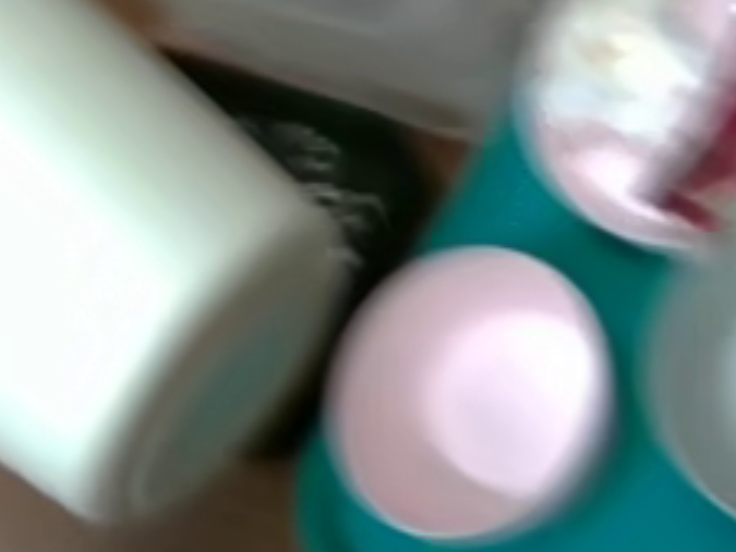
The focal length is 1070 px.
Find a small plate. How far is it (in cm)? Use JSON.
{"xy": [475, 406], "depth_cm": 46.0}
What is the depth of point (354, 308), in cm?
51.7
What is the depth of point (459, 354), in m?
0.47
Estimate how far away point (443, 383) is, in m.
0.47
